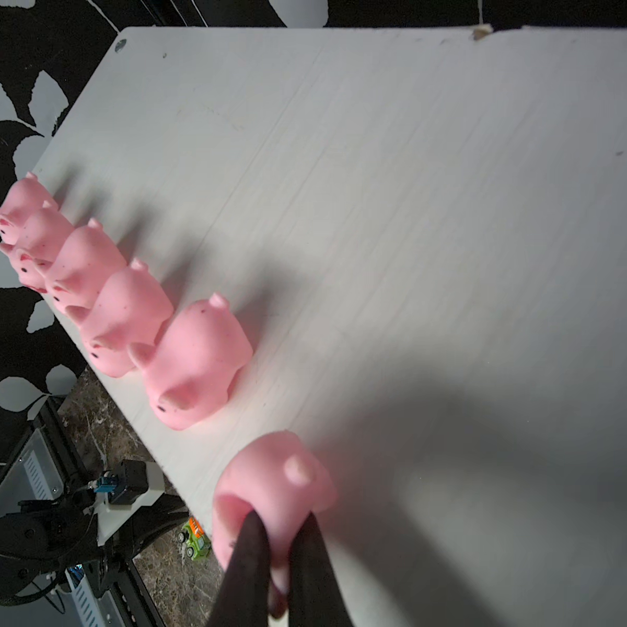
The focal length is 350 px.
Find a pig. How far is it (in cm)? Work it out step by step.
Position in the image: (190, 369)
Edges: (146, 389), (245, 335)
Apparent size = sqrt((245 - 146)**2 + (389 - 335)**2) = 113 px
Physical size ~ 3.9 cm
Depth = focal length * physical size / apparent size = 350 * 3.9 / 113 = 12.1 cm
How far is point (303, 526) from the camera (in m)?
0.081
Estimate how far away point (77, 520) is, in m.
0.345
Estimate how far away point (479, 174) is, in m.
0.114
